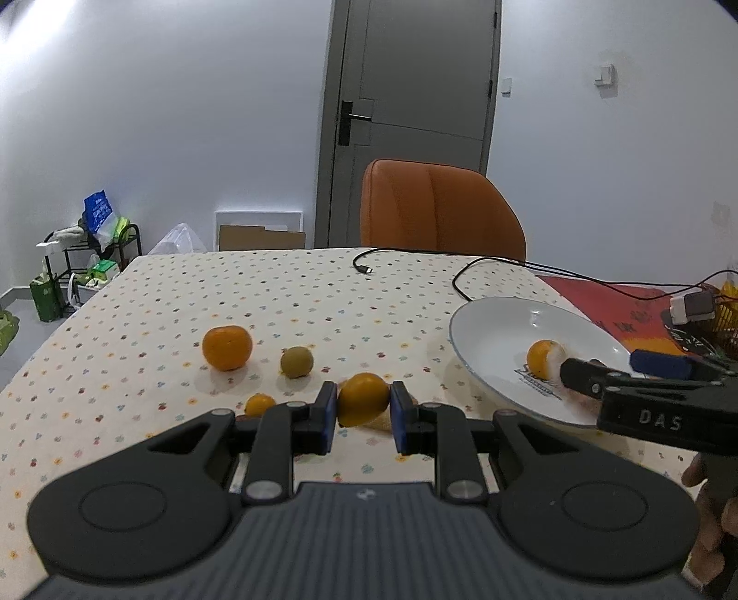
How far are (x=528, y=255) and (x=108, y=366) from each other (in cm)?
150.1

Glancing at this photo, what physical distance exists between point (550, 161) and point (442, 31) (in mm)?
924

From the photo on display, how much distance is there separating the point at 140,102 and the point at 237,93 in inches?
21.80

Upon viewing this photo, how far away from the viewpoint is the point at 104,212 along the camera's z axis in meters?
1.383

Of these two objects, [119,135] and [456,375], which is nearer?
[456,375]

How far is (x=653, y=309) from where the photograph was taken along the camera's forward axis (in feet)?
1.694

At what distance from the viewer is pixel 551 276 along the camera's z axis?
1.908 ft

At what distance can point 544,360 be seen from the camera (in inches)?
11.28

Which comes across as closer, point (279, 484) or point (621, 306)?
point (279, 484)

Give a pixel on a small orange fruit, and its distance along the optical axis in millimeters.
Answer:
[363, 398], 139 millimeters

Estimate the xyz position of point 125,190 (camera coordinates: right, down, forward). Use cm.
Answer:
(-131.0, -63.9, 145.5)

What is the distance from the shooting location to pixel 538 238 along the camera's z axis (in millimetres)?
1306

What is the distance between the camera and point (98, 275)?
128.5 centimetres

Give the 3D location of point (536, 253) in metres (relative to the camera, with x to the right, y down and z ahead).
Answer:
(0.728, -0.231, 1.320)

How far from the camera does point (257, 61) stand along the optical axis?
1294mm

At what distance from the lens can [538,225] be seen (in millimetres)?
1300

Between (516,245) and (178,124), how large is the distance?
163.7 centimetres
